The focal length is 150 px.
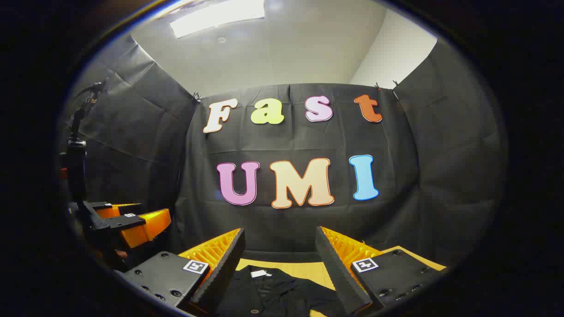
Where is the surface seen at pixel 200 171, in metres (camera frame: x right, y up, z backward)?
(-0.548, -0.089, -0.912)

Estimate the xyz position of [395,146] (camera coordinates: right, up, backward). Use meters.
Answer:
(0.756, 0.111, -0.808)

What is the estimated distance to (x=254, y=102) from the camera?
107.1 centimetres

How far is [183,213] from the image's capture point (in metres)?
0.764

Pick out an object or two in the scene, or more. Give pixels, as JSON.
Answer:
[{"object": "black garment", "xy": [272, 292]}]

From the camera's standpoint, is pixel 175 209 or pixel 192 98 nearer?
pixel 175 209

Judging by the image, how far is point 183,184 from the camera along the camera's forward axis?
877 millimetres

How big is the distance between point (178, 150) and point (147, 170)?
309 mm

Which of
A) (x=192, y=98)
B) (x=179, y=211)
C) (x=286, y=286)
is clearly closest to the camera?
(x=286, y=286)

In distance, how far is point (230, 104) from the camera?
1.067 meters

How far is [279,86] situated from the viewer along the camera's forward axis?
110.9cm

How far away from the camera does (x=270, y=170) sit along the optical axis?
891 millimetres

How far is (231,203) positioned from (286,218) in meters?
0.342

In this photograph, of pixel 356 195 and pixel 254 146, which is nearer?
pixel 356 195

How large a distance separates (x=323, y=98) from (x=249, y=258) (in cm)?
134.0

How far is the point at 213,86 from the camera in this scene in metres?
2.071

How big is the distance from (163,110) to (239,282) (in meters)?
1.248

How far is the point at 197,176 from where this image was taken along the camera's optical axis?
0.899 metres
